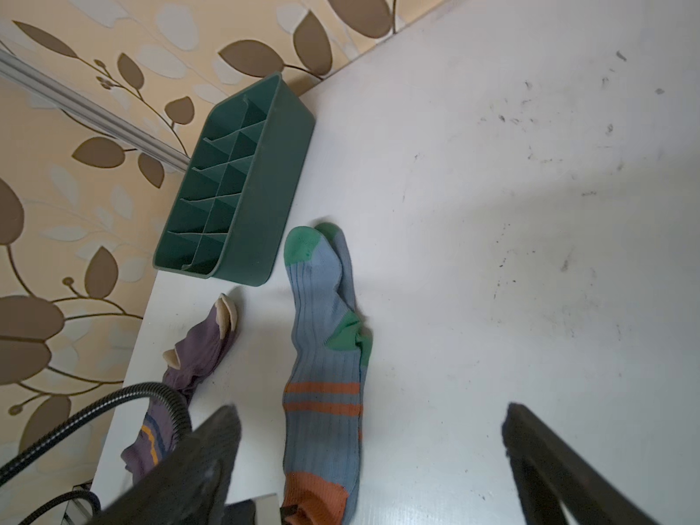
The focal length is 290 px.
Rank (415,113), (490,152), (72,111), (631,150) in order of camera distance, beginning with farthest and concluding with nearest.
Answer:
(72,111) > (415,113) > (490,152) > (631,150)

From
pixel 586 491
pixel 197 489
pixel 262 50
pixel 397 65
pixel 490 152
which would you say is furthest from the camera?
pixel 262 50

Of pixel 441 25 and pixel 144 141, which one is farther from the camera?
pixel 144 141

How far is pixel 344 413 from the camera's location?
0.972 feet

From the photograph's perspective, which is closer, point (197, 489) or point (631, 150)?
point (197, 489)

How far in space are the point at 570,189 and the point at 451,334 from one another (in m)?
0.15

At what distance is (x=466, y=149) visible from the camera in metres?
0.30

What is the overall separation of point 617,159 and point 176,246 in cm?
61.8

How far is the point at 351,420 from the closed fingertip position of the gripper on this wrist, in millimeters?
217

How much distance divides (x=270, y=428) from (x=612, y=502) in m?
0.37

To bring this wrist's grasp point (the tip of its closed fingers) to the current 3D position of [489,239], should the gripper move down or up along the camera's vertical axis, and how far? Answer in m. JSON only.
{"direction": "up", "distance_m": 0.067}

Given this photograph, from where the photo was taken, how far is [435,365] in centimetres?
25.8

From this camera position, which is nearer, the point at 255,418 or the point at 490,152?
the point at 490,152

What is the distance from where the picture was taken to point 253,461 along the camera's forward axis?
0.36 metres

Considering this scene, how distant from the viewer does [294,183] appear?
469 mm

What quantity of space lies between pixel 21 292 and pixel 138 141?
392mm

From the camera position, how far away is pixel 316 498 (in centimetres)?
28.5

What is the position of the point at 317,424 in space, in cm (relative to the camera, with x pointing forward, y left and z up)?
(31.3, 3.2, -15.7)

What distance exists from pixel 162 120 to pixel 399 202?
2.254ft

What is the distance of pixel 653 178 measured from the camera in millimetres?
195

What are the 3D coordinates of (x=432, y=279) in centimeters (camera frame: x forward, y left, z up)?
(28.3, -8.2, -1.5)

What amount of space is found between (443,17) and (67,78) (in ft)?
2.51

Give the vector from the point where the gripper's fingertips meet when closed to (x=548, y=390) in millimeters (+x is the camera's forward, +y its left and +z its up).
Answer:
(106, -136, -37)

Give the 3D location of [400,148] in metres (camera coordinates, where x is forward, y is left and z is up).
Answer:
(0.361, -0.064, 0.133)

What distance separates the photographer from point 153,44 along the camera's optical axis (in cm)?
55.1

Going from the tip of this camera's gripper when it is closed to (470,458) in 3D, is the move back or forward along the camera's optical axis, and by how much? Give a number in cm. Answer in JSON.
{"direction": "forward", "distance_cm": 12.6}

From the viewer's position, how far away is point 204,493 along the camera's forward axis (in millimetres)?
84
